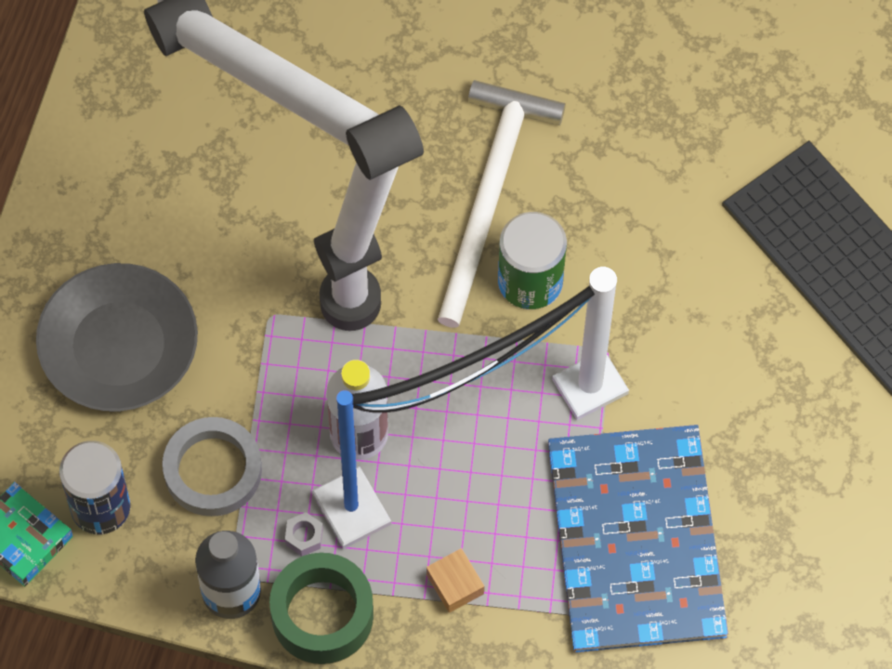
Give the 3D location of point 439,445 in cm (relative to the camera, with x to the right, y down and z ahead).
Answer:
(-0.8, 12.3, 356.6)

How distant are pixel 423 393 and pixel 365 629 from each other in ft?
0.976

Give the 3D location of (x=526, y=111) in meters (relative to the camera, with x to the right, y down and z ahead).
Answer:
(0.093, -0.257, 3.713)

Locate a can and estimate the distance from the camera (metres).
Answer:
(95, 487), 3.417 metres

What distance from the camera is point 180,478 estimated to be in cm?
352.4

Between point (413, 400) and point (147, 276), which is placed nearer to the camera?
point (413, 400)

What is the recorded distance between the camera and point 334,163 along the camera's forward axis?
370.8 centimetres

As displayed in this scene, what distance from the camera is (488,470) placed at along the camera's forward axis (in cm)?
355.5

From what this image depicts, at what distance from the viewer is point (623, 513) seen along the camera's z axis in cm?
351.9

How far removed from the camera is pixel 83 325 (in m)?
3.620

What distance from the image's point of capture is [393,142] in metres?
3.047

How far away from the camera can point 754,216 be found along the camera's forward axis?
366.5cm

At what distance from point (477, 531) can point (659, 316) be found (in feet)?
1.090

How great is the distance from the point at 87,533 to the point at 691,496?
0.664 metres

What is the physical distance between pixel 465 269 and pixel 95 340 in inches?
16.67

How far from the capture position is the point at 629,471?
3539 mm

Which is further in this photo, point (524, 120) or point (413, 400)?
point (524, 120)
